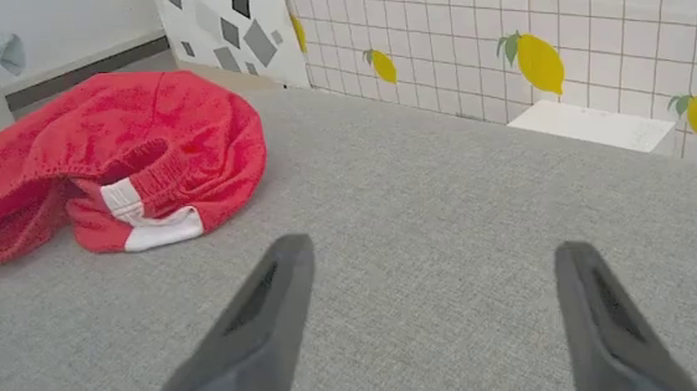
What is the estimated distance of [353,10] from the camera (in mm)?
1146

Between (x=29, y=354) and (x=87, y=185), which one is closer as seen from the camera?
(x=29, y=354)

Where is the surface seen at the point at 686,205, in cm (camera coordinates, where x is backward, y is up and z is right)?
(-29.8, -0.5, 17.3)

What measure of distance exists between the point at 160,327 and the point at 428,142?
21.3cm

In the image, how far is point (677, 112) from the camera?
0.807 m

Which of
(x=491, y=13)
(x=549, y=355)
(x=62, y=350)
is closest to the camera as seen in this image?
(x=549, y=355)

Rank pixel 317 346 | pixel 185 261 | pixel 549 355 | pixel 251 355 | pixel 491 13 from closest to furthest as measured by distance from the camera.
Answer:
pixel 251 355 → pixel 549 355 → pixel 317 346 → pixel 185 261 → pixel 491 13

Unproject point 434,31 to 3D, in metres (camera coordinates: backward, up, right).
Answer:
(-1.037, 0.280, 0.148)

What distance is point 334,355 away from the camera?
25.1cm

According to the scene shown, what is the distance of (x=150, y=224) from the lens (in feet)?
1.147

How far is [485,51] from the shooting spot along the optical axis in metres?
0.984

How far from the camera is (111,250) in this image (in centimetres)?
35.7

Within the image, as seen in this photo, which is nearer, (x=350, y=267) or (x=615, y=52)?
(x=350, y=267)

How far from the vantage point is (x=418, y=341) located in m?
0.247

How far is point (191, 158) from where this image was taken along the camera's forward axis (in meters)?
0.384

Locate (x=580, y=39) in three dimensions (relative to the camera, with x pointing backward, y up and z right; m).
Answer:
(-0.857, 0.227, 0.336)

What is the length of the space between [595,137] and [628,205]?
56.4cm

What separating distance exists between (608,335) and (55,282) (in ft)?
1.087

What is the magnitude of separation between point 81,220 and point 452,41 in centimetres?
78.0

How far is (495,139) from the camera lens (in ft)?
1.334

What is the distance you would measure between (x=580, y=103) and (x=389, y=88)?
40.0 centimetres

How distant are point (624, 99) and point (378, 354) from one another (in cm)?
75.1

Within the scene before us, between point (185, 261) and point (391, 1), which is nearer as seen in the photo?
point (185, 261)
